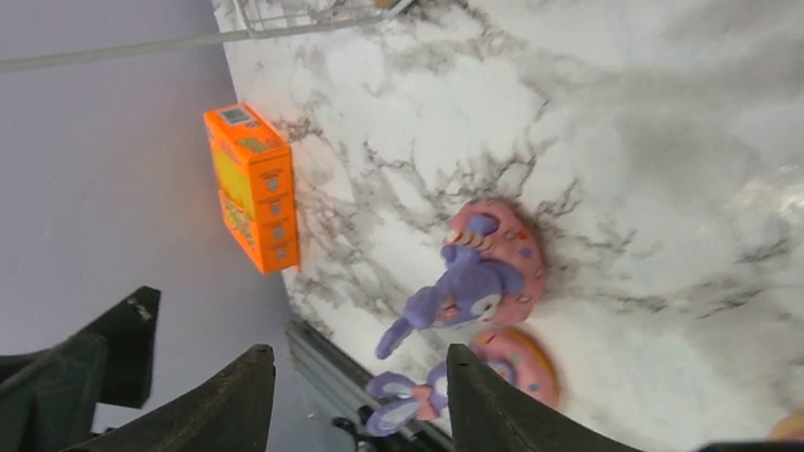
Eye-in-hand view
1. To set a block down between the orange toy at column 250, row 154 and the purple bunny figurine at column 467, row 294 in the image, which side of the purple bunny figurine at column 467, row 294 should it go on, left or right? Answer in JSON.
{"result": "left"}
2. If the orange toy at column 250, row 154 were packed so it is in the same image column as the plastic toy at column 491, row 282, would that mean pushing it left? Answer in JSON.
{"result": "no"}
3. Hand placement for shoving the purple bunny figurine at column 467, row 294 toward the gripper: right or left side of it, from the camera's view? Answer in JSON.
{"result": "right"}
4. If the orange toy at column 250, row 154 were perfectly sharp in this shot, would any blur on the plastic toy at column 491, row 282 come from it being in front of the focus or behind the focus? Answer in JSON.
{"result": "in front of the focus"}
